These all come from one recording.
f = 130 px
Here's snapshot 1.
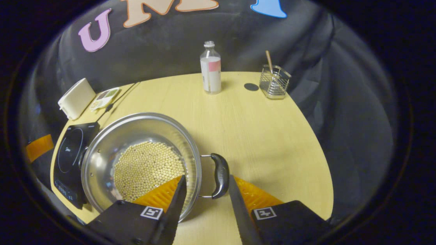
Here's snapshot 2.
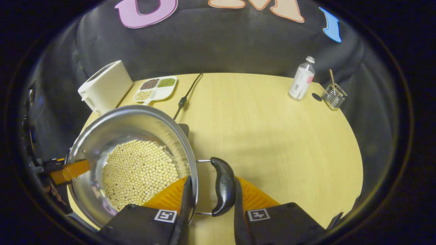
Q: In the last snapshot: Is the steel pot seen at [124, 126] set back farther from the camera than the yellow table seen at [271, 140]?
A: no
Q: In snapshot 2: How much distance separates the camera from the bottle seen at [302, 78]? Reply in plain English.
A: It's about 323 mm away.
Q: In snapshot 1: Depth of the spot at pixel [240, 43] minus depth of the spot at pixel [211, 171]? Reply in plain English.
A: The gap is 180 mm.
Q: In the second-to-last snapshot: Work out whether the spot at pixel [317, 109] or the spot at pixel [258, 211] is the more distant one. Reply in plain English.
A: The spot at pixel [317, 109] is more distant.
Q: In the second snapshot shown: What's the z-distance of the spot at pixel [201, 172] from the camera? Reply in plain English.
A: Looks like 243 mm.
